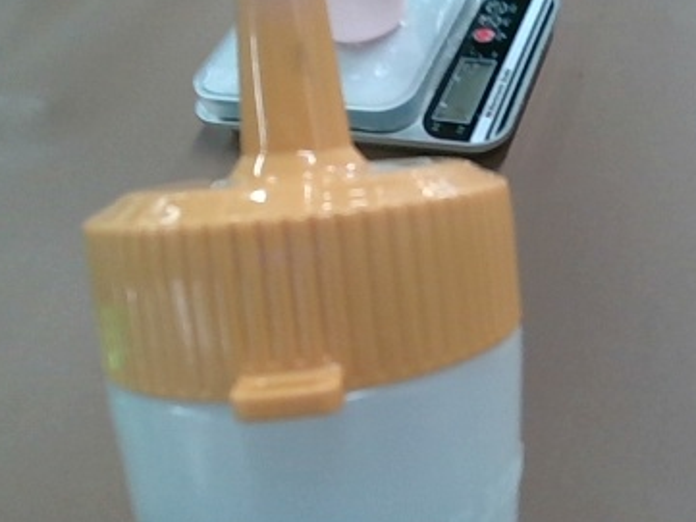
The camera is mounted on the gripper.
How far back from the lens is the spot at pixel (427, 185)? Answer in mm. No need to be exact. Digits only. 80
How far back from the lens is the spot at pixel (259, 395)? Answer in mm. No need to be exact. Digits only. 74
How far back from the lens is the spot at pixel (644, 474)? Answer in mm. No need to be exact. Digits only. 278
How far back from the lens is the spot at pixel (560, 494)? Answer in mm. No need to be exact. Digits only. 284
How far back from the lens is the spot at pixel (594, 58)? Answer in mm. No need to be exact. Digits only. 438
